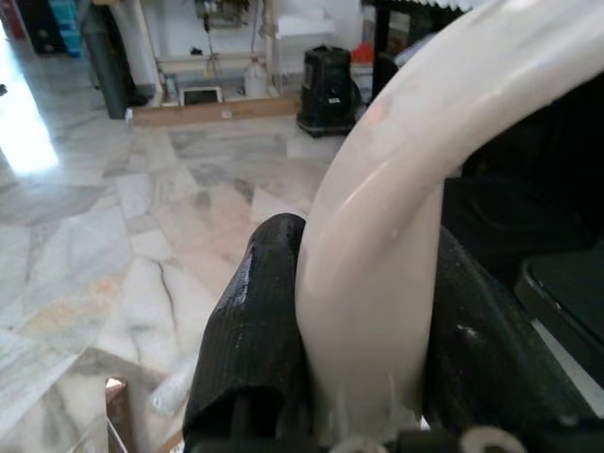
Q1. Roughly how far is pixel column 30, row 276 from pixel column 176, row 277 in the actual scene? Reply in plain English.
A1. Straight-line distance, pixel column 30, row 276 to pixel column 176, row 277: 427 mm.

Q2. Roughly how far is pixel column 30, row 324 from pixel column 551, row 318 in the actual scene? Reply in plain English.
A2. Straight-line distance, pixel column 30, row 324 to pixel column 551, row 318: 1145 mm.

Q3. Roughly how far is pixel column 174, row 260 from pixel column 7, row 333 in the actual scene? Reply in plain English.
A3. Straight-line distance, pixel column 174, row 260 to pixel column 7, row 333: 436 mm.

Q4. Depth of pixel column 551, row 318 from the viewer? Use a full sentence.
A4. The distance from the camera to pixel column 551, row 318 comes out to 563 mm.

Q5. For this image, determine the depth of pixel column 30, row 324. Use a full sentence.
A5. The z-distance from the camera to pixel column 30, row 324 is 969 mm.

